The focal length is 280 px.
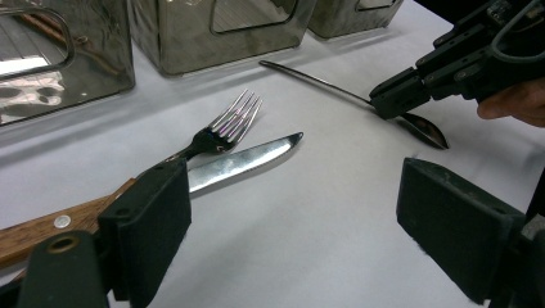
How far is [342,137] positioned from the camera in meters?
0.22

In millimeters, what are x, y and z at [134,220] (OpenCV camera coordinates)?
(-31, 15, 62)

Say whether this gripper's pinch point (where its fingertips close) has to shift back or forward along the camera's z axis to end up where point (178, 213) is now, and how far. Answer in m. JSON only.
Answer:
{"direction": "back", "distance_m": 0.028}

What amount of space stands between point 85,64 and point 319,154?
6.06 inches

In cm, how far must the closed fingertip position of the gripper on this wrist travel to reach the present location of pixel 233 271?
6.2

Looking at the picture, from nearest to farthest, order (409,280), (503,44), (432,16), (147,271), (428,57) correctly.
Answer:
(147,271), (409,280), (503,44), (428,57), (432,16)

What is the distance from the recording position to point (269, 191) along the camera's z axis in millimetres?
170

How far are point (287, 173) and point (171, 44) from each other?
11.7cm

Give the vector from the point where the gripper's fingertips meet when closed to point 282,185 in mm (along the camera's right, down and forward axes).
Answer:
(-3, 12, 62)

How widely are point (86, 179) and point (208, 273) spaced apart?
8.1 cm

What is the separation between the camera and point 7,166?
0.454 feet

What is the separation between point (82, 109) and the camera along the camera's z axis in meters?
0.17

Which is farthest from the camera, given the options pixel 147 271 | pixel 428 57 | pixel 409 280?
pixel 428 57

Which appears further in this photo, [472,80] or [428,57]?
[428,57]

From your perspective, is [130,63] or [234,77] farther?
[234,77]

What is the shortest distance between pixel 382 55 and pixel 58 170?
327mm

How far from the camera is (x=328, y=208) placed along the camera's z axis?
0.569 ft

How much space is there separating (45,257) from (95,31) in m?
0.13

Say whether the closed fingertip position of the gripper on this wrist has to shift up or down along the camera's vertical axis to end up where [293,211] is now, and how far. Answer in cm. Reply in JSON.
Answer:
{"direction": "down", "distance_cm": 2.6}

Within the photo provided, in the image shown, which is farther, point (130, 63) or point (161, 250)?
point (130, 63)

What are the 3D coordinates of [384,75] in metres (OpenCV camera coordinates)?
(0.121, -0.086, 0.299)

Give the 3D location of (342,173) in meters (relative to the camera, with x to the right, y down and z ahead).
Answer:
(0.049, 0.014, 0.195)

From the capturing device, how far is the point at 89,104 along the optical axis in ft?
0.57

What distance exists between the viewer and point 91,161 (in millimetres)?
152

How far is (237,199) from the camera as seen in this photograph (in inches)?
6.32

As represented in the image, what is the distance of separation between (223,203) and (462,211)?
4.57 inches

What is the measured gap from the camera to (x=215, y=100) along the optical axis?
8.14 inches
